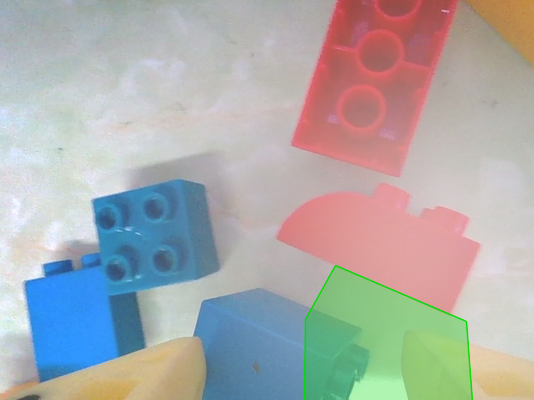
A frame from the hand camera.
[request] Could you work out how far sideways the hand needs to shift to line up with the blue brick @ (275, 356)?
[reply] Left 0.7 cm
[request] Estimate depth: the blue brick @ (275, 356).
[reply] 8.6 cm
